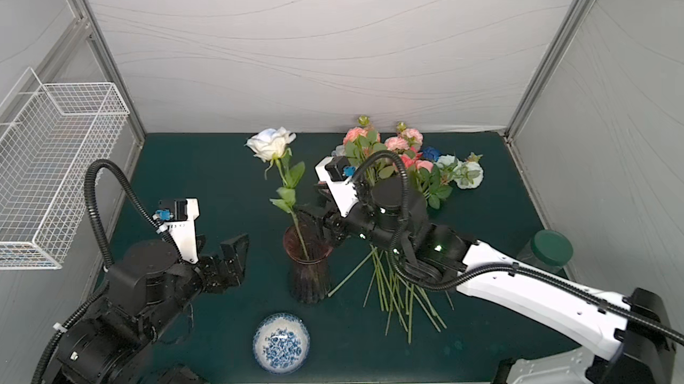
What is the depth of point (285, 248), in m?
0.743
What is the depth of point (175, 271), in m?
0.443
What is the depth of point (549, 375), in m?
0.566
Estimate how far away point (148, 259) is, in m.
0.444
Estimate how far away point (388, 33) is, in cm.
100.4
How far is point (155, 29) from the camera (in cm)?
100.1
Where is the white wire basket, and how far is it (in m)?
(19, 205), 0.685 m
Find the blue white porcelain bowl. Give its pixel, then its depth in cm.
(282, 341), 83.1 cm
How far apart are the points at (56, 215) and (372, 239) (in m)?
0.489
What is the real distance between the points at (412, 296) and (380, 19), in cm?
67.4
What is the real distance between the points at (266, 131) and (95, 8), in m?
0.628
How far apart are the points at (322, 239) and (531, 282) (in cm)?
30.0
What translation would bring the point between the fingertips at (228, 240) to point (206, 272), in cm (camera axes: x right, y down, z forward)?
-1.0, 2.8, -9.8
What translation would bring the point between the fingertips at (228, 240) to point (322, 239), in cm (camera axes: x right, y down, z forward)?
15.7, -0.4, -1.1
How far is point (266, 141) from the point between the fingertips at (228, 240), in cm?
18.0
